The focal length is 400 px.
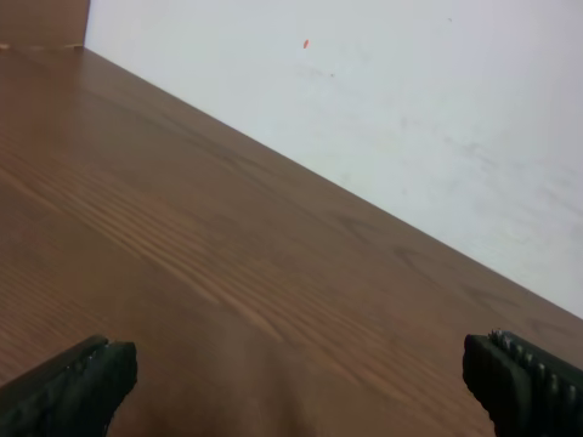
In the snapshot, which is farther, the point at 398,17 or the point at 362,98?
the point at 362,98

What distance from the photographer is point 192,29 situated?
601mm

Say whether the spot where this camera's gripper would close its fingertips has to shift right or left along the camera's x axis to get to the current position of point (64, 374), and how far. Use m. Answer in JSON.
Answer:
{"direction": "left", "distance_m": 0.044}

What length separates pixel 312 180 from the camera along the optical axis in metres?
0.60

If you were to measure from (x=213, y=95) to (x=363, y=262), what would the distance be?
1.196 feet

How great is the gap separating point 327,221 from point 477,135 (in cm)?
24.4

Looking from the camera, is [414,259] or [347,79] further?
[347,79]

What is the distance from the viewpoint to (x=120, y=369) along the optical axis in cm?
9.9

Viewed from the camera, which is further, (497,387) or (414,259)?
(414,259)

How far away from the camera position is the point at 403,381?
33.7 centimetres

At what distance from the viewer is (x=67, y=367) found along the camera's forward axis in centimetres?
7.6

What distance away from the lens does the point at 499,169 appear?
0.55 m

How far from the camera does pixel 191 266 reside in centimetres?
34.7

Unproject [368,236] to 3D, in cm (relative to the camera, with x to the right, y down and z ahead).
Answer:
(10.3, 2.4, 52.6)

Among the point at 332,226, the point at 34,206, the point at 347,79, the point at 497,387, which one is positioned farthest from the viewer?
the point at 347,79

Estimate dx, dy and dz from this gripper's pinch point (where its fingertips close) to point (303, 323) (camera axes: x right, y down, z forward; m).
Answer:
(0.009, 0.058, 0.251)

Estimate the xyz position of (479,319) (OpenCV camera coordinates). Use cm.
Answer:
(22.6, 12.2, 46.7)

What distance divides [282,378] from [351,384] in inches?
2.35

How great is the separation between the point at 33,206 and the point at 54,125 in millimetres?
151

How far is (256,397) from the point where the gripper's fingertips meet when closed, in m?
0.20

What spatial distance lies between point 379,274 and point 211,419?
268 millimetres

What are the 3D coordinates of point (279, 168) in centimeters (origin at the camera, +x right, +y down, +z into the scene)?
(-1.7, -7.4, 58.5)

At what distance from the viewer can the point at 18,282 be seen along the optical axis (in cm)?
27.0

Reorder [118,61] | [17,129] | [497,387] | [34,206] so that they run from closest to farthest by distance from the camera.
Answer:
[497,387] < [34,206] < [17,129] < [118,61]

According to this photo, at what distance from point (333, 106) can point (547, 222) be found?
1.156 feet

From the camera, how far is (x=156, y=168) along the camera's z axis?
45.1 cm

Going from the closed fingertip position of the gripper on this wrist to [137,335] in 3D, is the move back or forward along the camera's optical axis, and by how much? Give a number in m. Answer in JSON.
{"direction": "forward", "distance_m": 0.178}
